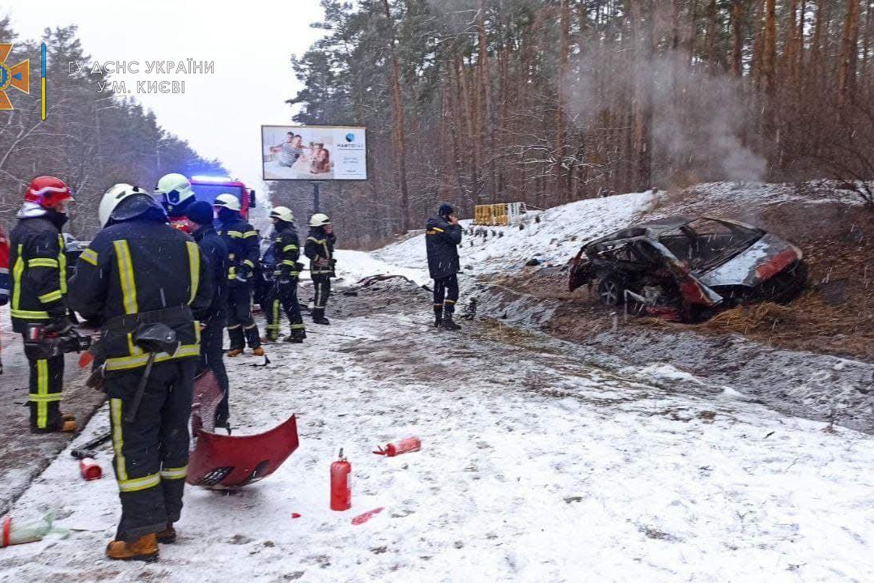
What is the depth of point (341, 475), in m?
3.660
